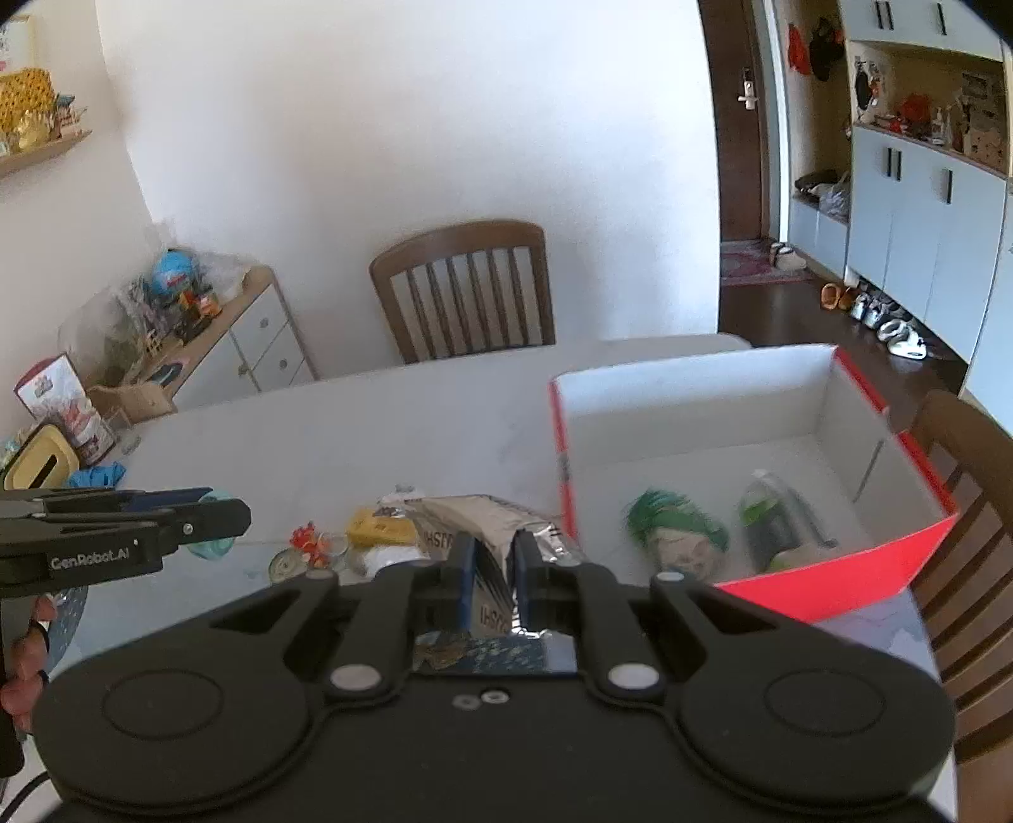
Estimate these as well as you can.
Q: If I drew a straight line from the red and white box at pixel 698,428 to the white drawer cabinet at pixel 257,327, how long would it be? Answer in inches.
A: 43 inches
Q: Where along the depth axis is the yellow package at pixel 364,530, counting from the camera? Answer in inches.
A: 16 inches
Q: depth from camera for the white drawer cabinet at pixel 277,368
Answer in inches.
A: 47 inches
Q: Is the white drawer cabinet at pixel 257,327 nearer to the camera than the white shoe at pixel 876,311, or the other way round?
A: the white drawer cabinet
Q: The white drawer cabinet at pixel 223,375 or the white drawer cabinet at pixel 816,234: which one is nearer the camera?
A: the white drawer cabinet at pixel 223,375
